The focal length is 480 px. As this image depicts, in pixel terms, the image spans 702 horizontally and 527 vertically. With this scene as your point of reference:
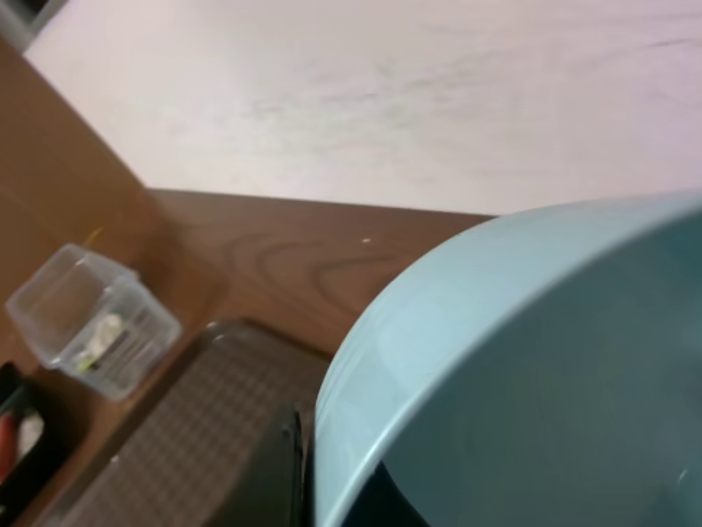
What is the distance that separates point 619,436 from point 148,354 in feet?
1.654

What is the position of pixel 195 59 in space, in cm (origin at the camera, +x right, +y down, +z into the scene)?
(-17.9, -23.5, 53.1)

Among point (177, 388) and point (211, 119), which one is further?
point (211, 119)

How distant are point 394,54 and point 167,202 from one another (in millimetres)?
684

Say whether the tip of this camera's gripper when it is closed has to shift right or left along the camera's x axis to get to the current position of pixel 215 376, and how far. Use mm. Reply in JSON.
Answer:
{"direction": "left", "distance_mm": 131}

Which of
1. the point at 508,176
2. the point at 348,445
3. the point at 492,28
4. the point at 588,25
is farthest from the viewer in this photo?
the point at 508,176

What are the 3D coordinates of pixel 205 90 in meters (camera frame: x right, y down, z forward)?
(-0.180, -0.214, 0.570)

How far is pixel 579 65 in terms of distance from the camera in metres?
0.292

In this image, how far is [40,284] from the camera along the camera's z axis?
69.0cm

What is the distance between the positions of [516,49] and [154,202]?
83.4 cm

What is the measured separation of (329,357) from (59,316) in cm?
52.6

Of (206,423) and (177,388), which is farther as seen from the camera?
(177,388)

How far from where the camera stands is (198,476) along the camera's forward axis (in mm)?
397

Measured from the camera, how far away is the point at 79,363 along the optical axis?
1.571 ft

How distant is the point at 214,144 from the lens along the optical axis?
0.675 metres

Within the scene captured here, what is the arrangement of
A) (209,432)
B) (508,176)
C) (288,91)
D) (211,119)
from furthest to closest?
(211,119) → (288,91) → (209,432) → (508,176)

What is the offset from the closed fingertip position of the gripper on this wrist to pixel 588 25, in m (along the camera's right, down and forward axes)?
(0.139, -0.166, 0.177)

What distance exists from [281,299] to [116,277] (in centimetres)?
24.1

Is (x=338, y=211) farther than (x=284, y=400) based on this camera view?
Yes

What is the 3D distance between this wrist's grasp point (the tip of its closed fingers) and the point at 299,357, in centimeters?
34.9

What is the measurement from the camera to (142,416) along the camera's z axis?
48.5 centimetres

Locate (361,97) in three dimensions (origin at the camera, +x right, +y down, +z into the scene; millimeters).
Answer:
(9, -148, 423)

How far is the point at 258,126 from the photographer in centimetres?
56.6

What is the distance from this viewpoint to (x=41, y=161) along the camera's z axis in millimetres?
907

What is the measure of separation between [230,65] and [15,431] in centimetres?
53.9

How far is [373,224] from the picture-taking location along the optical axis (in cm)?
52.9

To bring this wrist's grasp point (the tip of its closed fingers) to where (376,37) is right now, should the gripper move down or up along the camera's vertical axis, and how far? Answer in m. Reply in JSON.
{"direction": "up", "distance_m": 0.206}
